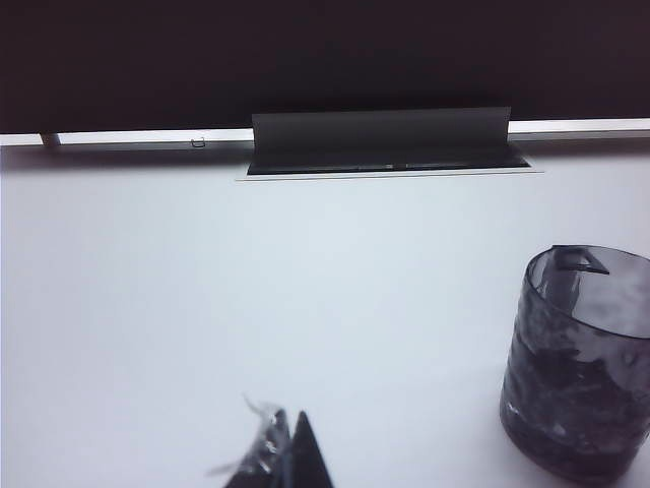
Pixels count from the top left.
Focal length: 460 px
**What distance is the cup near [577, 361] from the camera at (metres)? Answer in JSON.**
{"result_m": 0.206}

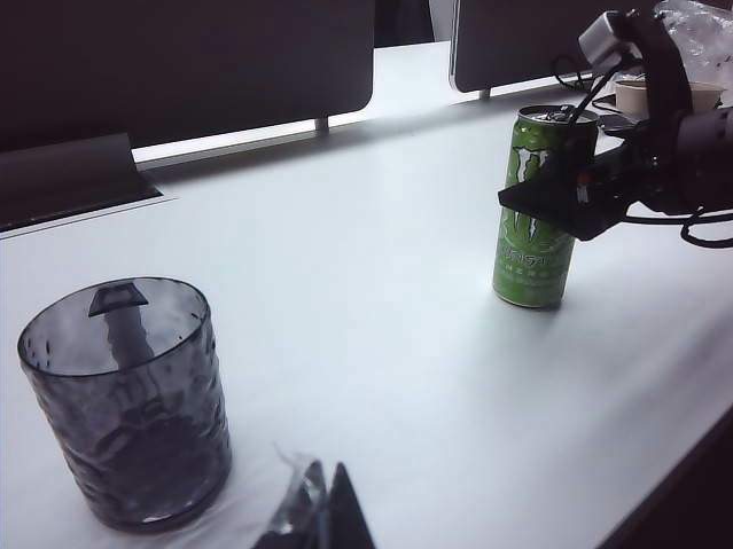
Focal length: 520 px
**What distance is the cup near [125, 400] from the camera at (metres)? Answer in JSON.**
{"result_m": 0.212}

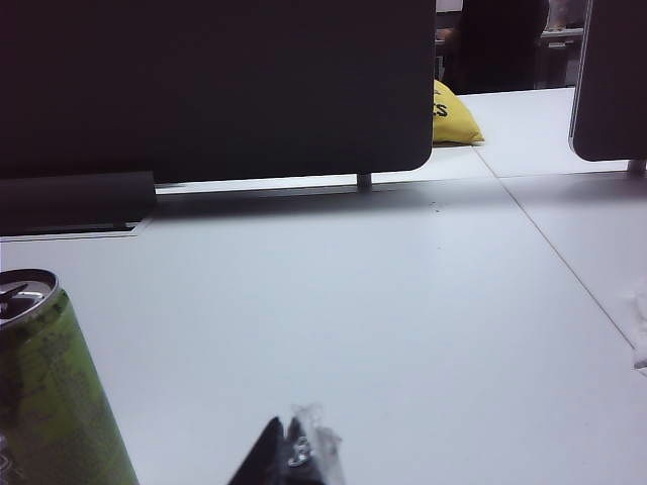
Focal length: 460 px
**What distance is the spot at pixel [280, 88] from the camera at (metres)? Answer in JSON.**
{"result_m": 0.623}

